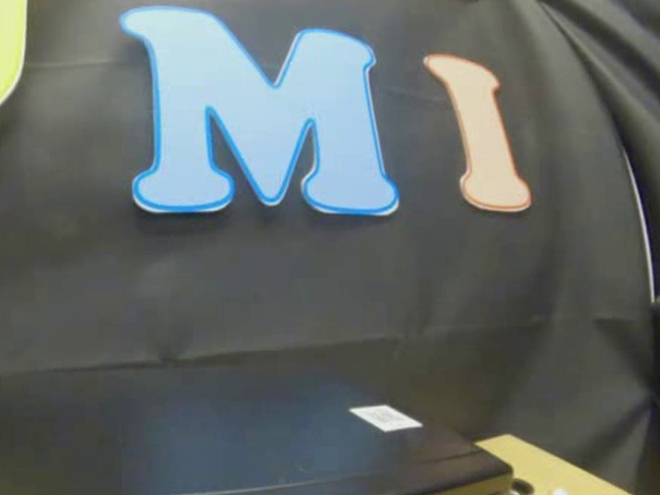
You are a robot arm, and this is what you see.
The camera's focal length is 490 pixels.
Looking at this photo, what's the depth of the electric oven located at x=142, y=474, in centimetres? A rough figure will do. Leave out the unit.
17
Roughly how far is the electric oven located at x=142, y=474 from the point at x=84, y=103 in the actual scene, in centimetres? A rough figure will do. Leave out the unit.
47
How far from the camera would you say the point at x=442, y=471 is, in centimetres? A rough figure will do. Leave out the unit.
20
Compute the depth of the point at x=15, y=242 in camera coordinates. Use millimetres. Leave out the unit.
417
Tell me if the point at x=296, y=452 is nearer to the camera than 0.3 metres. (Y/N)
Y
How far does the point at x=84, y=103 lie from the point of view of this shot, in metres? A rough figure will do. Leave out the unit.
0.47
